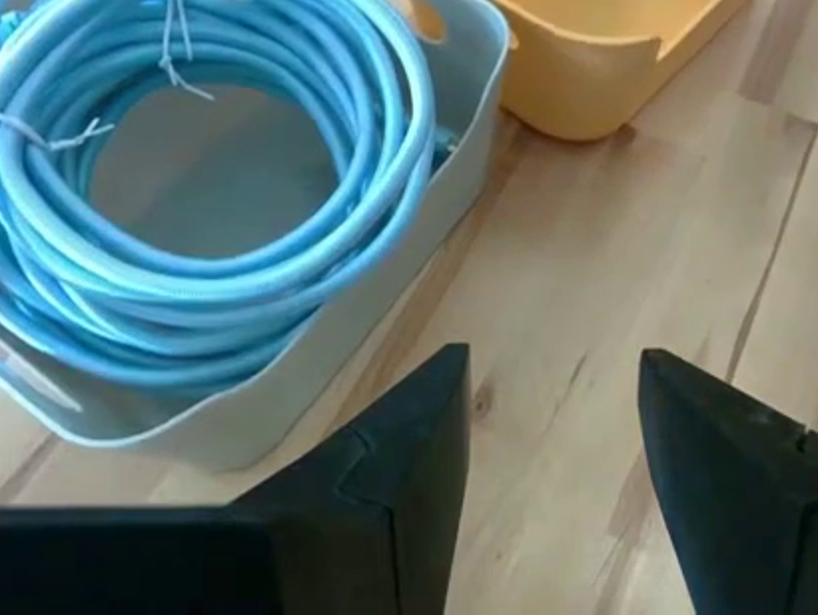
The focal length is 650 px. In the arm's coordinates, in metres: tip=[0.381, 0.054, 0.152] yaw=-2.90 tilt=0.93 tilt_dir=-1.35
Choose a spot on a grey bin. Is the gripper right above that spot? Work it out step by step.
Grey bin: pixel (324, 340)
Spot straight below the gripper: (512, 538)
Error right in the image ≈ -0.066 m
Error up in the image ≈ 0.057 m
Image right, in the arm's axes = (cos(yaw), sin(yaw)) = (cos(-2.90), sin(-2.90)) = (-0.971, -0.239)
Image up, in the arm's axes = (-sin(yaw), cos(yaw)) = (0.239, -0.971)
Move = error right * image right + error up * image up = -0.066 * (-0.971, -0.239) + 0.057 * (0.239, -0.971) = (0.078, -0.040) m
Goal = tip + move = (0.381, 0.054) + (0.078, -0.040) = (0.459, 0.014) m
Distance to move = sqrt(0.078^2 + (-0.040)^2) = 0.088 m
Lined up (within 0.02 m)? 0.088 >= 0.02, so no
